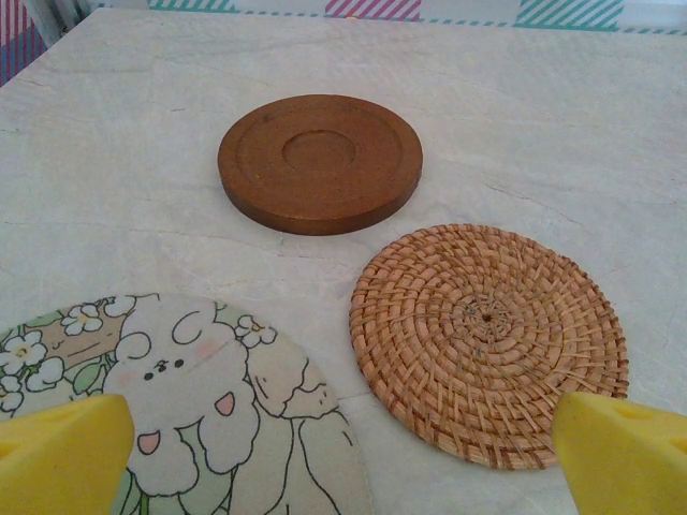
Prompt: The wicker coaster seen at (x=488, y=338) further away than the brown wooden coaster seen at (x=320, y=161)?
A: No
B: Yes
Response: A

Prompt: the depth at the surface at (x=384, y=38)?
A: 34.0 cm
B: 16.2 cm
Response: A

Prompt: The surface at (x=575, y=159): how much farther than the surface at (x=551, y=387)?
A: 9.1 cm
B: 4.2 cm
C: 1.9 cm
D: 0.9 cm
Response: A

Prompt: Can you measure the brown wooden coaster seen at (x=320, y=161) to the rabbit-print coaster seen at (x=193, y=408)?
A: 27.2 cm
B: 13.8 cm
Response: B

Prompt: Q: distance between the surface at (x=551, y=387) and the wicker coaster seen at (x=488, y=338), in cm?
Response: 2.7 cm

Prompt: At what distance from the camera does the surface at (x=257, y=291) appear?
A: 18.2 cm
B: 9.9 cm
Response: A

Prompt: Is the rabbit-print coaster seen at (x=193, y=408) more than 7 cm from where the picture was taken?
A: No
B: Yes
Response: B

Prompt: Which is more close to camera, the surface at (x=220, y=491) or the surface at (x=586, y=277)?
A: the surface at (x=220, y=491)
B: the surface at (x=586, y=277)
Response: A

